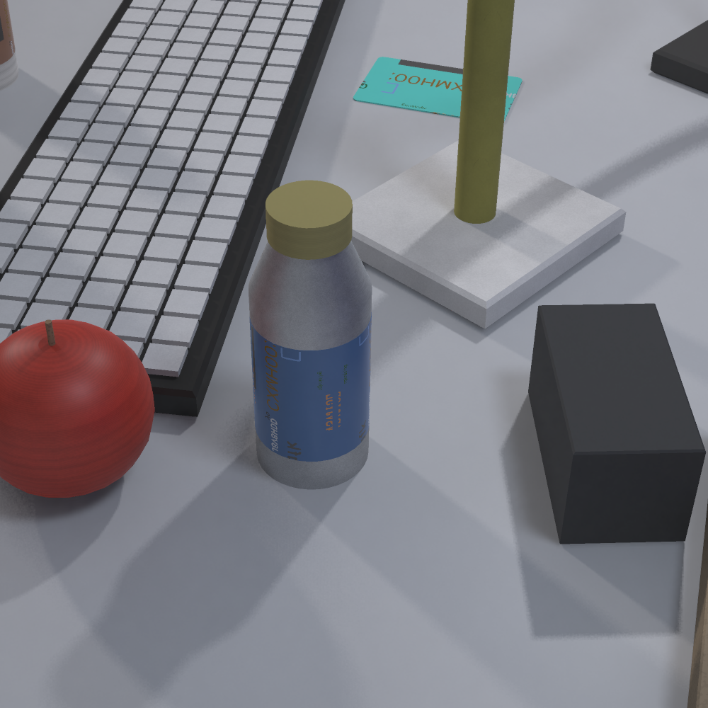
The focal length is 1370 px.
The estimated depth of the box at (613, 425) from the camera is 49 cm.
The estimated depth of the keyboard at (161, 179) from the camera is 67 cm.
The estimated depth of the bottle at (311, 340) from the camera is 48 cm.
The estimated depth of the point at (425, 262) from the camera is 62 cm.
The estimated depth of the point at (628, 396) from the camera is 50 cm.
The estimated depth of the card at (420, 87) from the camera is 78 cm.
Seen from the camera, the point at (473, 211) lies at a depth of 64 cm.
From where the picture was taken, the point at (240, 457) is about 54 cm away.
